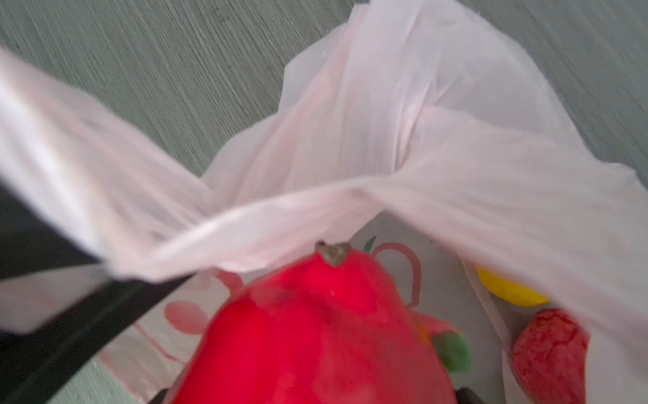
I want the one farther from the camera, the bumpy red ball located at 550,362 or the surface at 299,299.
The bumpy red ball located at 550,362 is the more distant one.
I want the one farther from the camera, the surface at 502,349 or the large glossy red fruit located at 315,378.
The surface at 502,349 is the more distant one.
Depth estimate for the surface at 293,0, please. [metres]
Close to 0.285 m.
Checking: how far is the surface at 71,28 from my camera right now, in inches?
Roughly 10.9 in.
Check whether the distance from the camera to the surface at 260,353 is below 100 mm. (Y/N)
Y
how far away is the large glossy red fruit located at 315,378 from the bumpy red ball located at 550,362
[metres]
Around 0.214 m.
